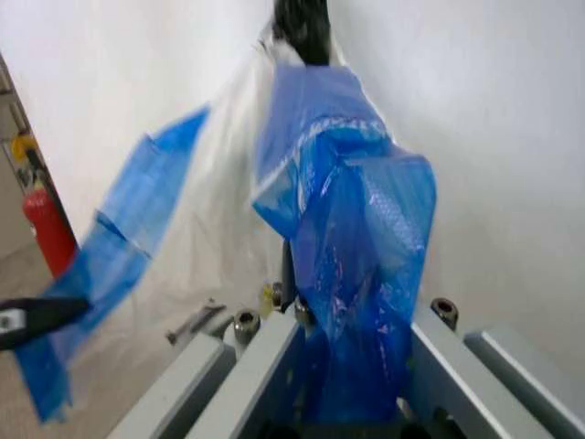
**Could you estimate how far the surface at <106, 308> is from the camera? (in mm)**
216

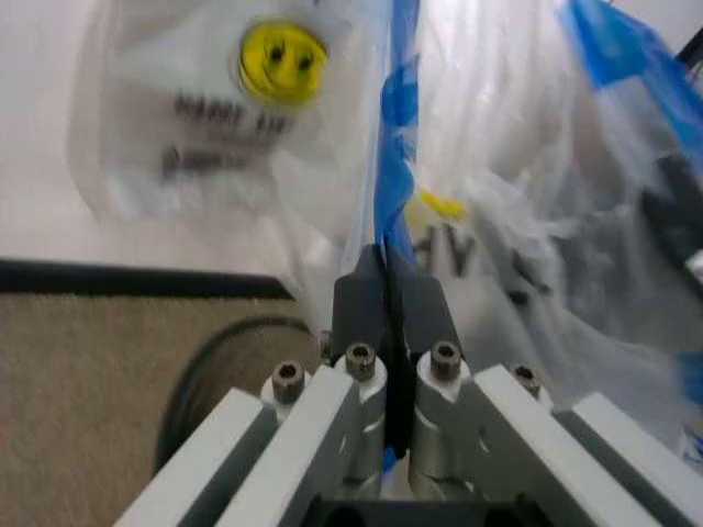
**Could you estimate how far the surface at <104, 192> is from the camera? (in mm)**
367

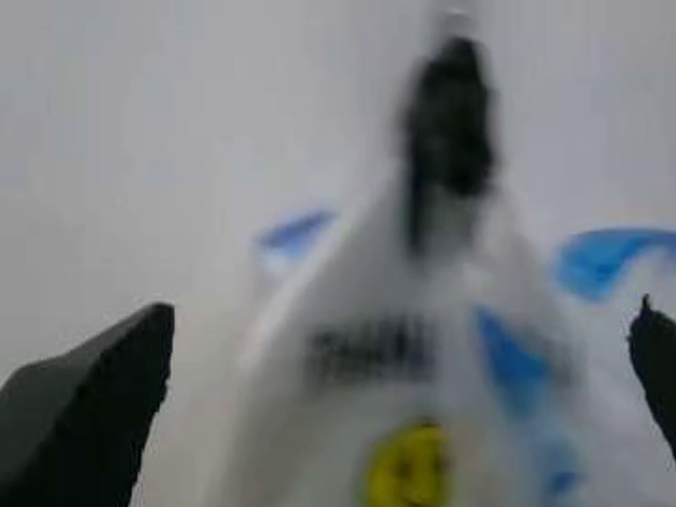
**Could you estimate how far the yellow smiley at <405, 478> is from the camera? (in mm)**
472

